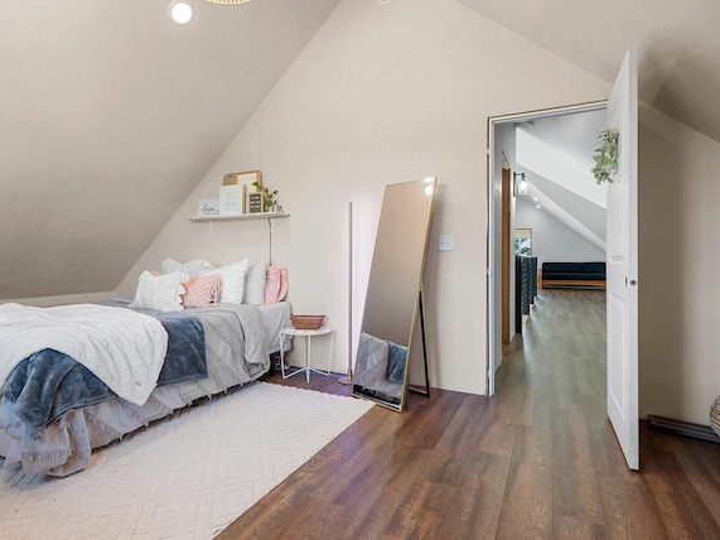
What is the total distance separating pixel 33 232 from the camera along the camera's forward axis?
137 inches

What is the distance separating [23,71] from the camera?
2484 mm

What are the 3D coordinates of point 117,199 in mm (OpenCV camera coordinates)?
(-2238, -647, 3750)

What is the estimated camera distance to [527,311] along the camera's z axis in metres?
7.02

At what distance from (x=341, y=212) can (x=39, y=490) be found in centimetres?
258

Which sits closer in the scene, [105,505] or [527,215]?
[105,505]

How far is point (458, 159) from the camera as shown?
303 centimetres

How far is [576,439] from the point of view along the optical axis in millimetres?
2273

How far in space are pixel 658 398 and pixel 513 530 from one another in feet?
5.29

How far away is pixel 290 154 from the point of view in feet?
12.3

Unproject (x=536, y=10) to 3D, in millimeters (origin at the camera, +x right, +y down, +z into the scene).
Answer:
(1051, -1542, 2408)

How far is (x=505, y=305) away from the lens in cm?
474

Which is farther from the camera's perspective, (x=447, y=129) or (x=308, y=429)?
(x=447, y=129)

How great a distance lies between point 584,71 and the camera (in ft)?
8.74

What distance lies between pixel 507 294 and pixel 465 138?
2387 millimetres

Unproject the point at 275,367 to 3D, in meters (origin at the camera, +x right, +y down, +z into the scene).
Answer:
(-0.76, 0.88, 3.66)

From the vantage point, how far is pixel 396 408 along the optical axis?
2699 millimetres

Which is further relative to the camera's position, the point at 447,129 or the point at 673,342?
the point at 447,129

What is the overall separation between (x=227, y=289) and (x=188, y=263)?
0.81 meters

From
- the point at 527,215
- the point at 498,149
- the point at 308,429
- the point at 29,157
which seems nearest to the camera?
the point at 308,429

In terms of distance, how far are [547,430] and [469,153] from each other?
1933mm

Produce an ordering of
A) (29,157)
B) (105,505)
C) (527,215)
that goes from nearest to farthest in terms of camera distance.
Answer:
(105,505) → (29,157) → (527,215)

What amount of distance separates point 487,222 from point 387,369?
128 cm
